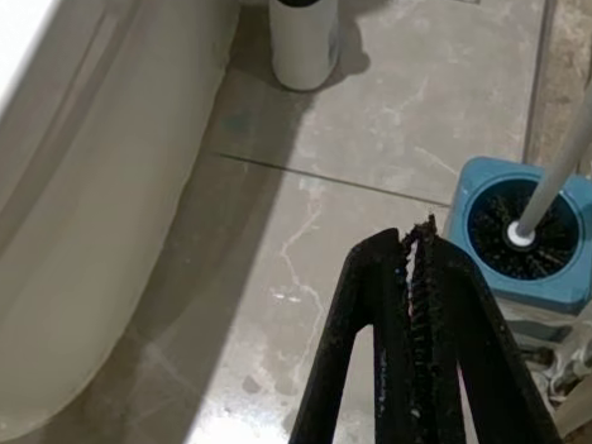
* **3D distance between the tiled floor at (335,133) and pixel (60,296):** 32 cm
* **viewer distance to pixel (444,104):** 80 cm
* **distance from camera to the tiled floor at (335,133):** 79 cm
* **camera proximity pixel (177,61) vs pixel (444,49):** pixel (177,61)
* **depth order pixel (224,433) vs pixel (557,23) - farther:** pixel (557,23)
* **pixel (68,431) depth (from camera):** 67 cm
